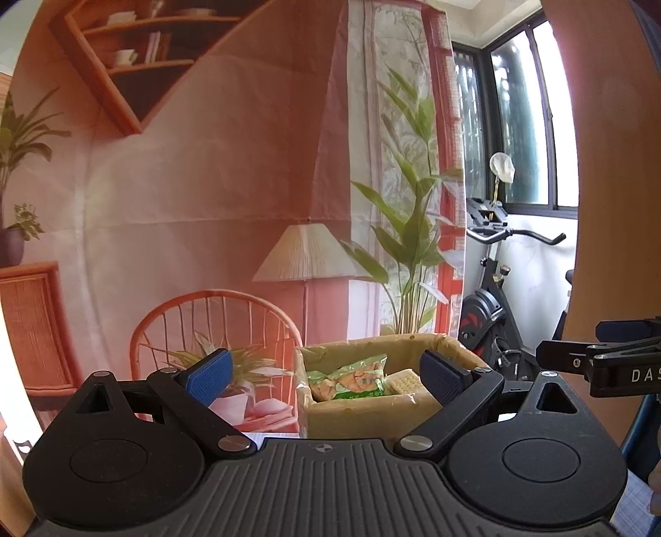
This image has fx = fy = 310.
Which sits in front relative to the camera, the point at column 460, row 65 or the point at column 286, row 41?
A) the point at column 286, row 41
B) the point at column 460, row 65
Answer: A) the point at column 286, row 41
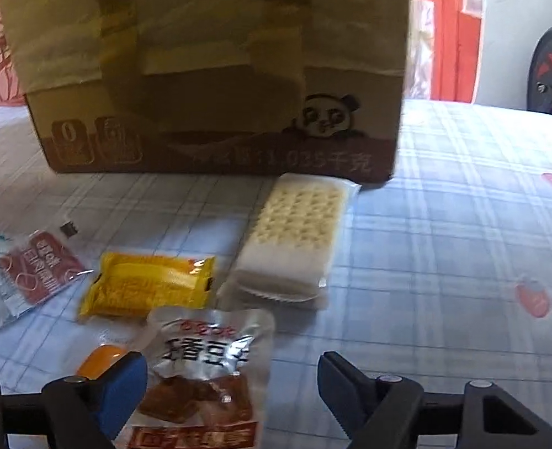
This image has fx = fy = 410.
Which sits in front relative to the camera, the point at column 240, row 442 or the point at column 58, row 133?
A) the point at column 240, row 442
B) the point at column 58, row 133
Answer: A) the point at column 240, row 442
